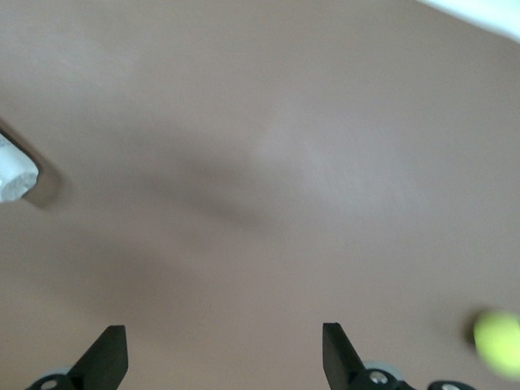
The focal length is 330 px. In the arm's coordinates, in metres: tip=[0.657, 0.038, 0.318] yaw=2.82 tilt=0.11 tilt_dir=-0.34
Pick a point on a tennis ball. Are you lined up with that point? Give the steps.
Tennis ball: at (496, 326)
Where the gripper would land: (262, 222)
Gap right in the picture ≈ 0.311 m
Gap up in the picture ≈ -0.135 m
Picture right, in the arm's axes = (cos(yaw), sin(yaw)) = (cos(2.82), sin(2.82)) = (-0.949, 0.316)
Picture up, in the arm's axes = (-sin(yaw), cos(yaw)) = (-0.316, -0.949)
Move = gap right × picture right + gap up × picture up = 0.311 × (-0.949, 0.316) + (-0.135) × (-0.316, -0.949) = (-0.252, 0.226) m
Goal = tip + move = (0.657, 0.038) + (-0.252, 0.226) = (0.405, 0.264) m
Distance to move = √((-0.252)² + 0.226²) = 0.338 m
Lined up (within 0.02 m)? 0.338 ≥ 0.02, so no
